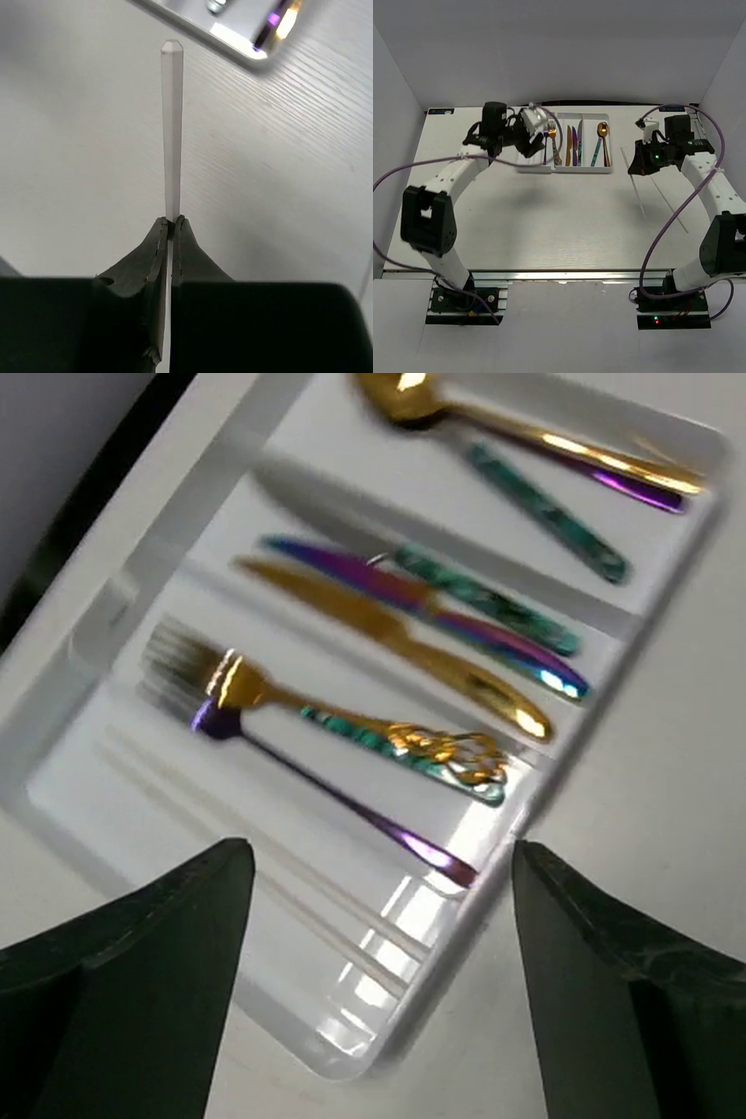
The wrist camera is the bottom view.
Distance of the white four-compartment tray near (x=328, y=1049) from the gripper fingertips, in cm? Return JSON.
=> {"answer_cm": 21.8}
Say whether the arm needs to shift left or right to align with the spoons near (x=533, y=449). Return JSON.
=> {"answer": "right"}
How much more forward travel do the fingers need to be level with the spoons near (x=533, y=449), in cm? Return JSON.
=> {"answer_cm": 30.2}
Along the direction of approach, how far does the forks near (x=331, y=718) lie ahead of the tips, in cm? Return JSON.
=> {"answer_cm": 17.2}
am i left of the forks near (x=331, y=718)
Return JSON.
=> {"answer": false}
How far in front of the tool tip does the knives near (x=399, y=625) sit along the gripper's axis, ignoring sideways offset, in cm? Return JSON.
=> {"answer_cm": 21.7}
